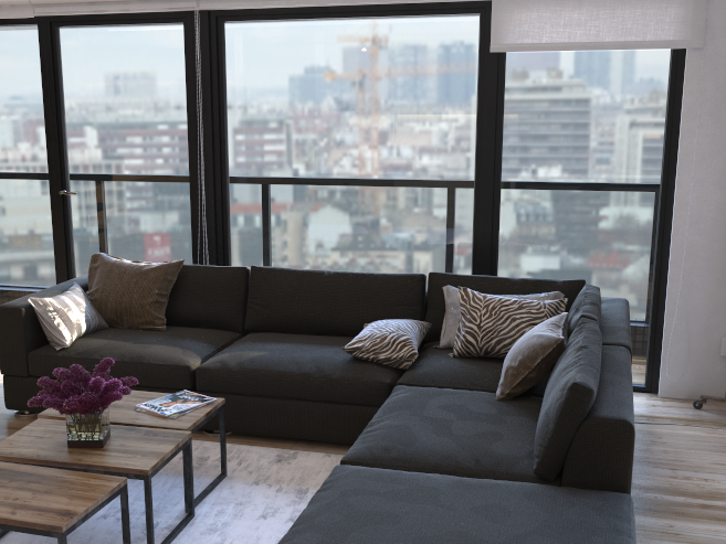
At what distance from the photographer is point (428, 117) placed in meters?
5.42

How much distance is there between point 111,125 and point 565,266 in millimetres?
2788

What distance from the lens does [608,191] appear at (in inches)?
207

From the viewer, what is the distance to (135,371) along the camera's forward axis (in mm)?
4646

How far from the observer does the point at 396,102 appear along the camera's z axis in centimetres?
545

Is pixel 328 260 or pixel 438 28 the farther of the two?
pixel 328 260

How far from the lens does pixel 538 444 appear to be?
330cm

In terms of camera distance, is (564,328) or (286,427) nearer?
(564,328)

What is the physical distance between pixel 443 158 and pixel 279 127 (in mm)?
960

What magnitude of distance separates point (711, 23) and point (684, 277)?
4.11 ft

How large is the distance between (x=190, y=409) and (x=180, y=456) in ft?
1.80

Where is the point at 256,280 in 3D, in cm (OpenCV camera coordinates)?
(-57, 5, 522)

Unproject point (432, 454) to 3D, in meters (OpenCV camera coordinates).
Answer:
(0.24, 0.64, 3.43)

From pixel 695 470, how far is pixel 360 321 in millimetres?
1744

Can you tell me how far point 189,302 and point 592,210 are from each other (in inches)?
87.1

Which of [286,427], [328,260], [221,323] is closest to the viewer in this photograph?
[286,427]

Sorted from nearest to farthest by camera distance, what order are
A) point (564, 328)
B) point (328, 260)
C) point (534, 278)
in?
point (564, 328) → point (534, 278) → point (328, 260)

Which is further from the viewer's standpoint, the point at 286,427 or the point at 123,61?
the point at 123,61

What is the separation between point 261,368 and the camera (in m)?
4.54

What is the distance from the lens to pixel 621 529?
2.89m

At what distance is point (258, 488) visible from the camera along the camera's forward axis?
4.00 meters

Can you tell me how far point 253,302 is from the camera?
5.21m

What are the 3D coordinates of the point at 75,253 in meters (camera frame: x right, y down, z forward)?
(-1.81, -0.12, 6.09)
